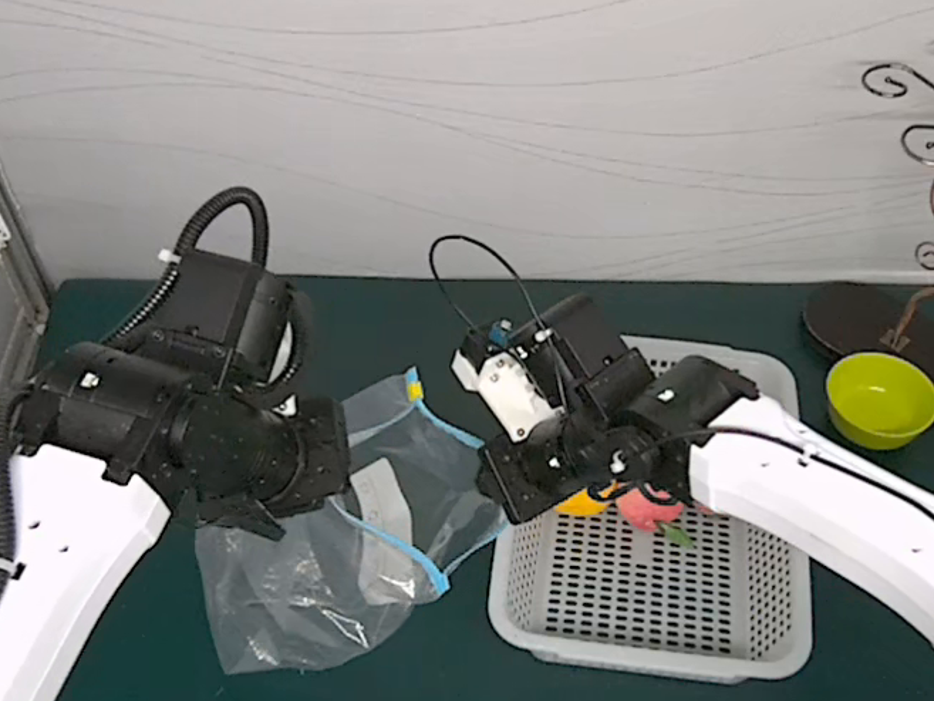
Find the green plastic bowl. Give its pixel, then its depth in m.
(882, 401), 1.118 m
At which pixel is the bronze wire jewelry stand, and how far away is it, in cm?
(843, 322), 119.1 cm
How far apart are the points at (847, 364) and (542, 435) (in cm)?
49.2
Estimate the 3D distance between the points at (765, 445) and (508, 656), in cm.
34.7
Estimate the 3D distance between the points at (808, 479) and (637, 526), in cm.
44.2
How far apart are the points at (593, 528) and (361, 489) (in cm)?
23.5
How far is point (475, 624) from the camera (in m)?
0.851
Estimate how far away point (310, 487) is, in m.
0.651
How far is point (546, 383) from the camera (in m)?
0.694
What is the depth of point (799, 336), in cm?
120.6
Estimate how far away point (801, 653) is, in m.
0.835
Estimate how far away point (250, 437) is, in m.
0.588
